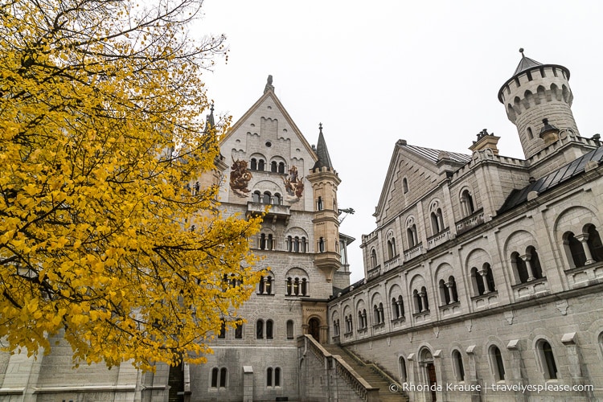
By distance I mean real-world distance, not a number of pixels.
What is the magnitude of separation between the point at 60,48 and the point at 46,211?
371 cm

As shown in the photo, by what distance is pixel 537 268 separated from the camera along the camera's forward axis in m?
15.7

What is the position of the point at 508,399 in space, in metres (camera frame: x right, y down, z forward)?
(8.87, 8.53, 15.37)

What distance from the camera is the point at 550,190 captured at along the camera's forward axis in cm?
1503

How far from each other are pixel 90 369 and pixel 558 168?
2538 centimetres

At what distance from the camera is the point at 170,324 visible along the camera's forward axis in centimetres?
891

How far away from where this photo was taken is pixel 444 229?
74.5 ft

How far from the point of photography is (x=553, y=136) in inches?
918

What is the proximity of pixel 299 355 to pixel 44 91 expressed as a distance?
3085 centimetres

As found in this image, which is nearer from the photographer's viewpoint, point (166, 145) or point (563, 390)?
point (166, 145)

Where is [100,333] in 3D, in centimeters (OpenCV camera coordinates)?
(-347, 228, 618)

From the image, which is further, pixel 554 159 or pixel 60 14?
pixel 554 159

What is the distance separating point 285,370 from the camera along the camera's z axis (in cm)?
3209

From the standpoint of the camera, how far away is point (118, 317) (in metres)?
6.67

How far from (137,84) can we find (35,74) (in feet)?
6.10

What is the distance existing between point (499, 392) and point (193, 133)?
1679 cm

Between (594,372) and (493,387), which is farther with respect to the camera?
(493,387)

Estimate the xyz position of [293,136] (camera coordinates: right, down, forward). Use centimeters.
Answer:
(-100, -770, 4266)

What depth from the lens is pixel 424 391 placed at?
2070 centimetres

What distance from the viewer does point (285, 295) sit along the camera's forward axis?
3512cm

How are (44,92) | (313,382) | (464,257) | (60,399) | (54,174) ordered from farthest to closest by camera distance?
(313,382)
(464,257)
(60,399)
(44,92)
(54,174)

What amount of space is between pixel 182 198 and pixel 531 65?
3083cm

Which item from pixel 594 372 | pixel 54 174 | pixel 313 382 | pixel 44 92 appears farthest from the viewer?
pixel 313 382
